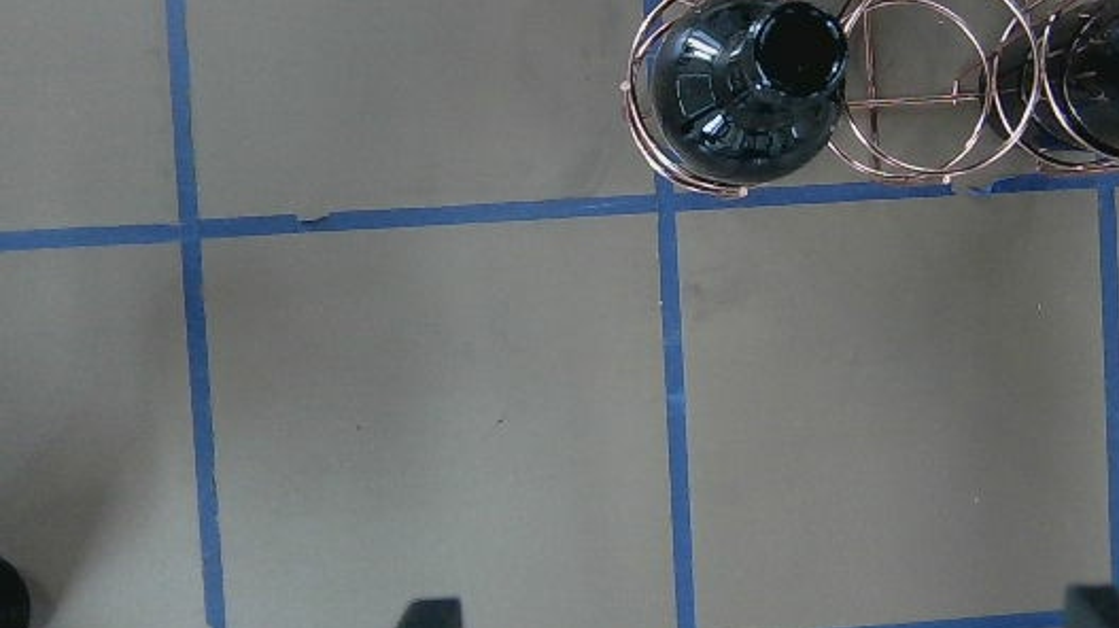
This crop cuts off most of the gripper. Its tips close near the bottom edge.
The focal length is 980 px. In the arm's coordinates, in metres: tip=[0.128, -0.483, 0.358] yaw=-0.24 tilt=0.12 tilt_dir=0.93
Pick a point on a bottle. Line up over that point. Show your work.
Bottle: at (748, 71)
Going straight down, the gripper lands at: (677, 375)
Error right in the image ~ 0.013 m
Error up in the image ~ 0.111 m
Image right, in the arm's axes = (cos(yaw), sin(yaw)) = (cos(-0.24), sin(-0.24)) = (0.971, -0.238)
Image up, in the arm's axes = (-sin(yaw), cos(yaw)) = (0.238, 0.971)
Move = error right * image right + error up * image up = 0.013 * (0.971, -0.238) + 0.111 * (0.238, 0.971) = (0.039, 0.105) m
New position = tip + move = (0.128, -0.483) + (0.039, 0.105) = (0.167, -0.378) m
Distance to move = sqrt(0.039**2 + 0.105**2) = 0.112 m
Lined up to begin with (within 0.02 m)? 0.112 >= 0.02, so no
